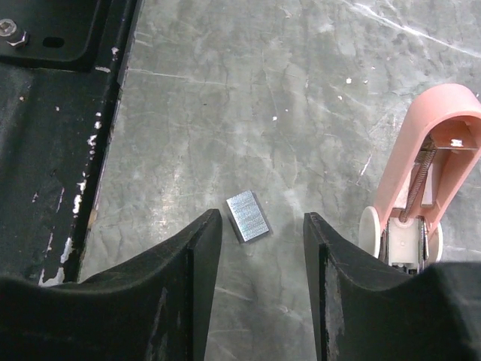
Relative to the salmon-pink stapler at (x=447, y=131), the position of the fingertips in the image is lower.
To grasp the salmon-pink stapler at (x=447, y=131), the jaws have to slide right.
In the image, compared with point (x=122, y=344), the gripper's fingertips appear higher.
